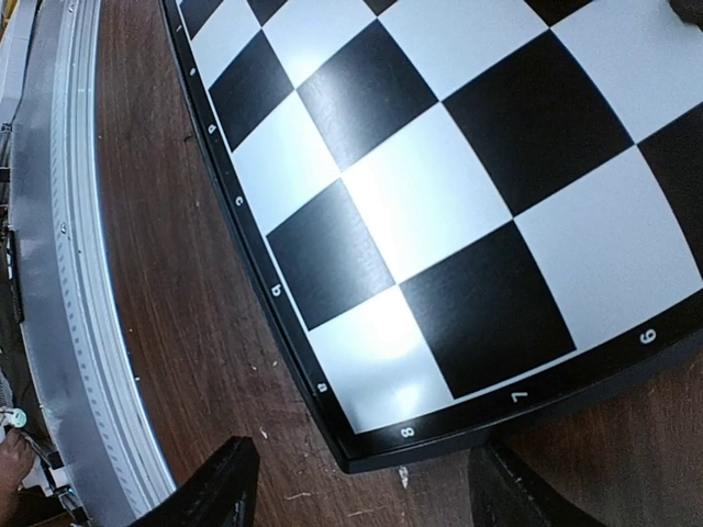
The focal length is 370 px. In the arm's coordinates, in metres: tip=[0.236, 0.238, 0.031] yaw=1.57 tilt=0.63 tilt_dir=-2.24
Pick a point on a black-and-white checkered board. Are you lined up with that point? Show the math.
Black-and-white checkered board: pixel (469, 175)
Spot straight below the gripper: (372, 451)
Error right in the picture ≈ 0.027 m
Error up in the picture ≈ 0.074 m
Picture right, in the arm's axes = (cos(yaw), sin(yaw)) = (cos(1.57), sin(1.57)) = (0.001, 1.000)
Picture up, in the arm's axes = (-sin(yaw), cos(yaw)) = (-1.000, 0.001)
Move = error right × picture right + error up × picture up = 0.027 × (0.001, 1.000) + 0.074 × (-1.000, 0.001) = (-0.074, 0.027) m
Goal = tip + move = (0.236, 0.238) + (-0.074, 0.027) = (0.162, 0.265) m
Length of the move = √((-0.074)² + 0.027²) = 0.079 m
Lined up (within 0.02 m)? 0.079 ≥ 0.02, so no
